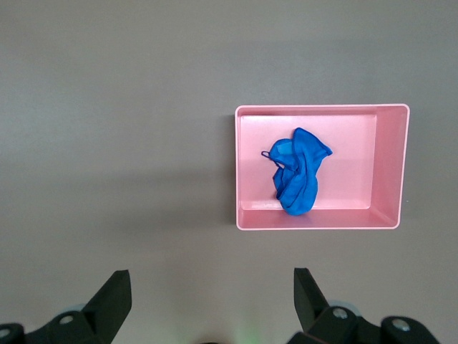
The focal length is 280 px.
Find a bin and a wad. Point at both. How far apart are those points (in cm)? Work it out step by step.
Bin: at (389, 165), depth ≈ 56.4 cm
Wad: at (297, 180), depth ≈ 60.0 cm
Gap in the image plane ≈ 18.5 cm
Depth gap = 60.0 - 56.4 = 3.6 cm
Straight-line distance = sqrt(gap in the image plane^2 + depth gap^2) = sqrt(18.5^2 + 3.6^2) = 18.8 cm
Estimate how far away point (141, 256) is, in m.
0.672
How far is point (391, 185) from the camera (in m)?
0.562
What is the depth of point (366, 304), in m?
0.677
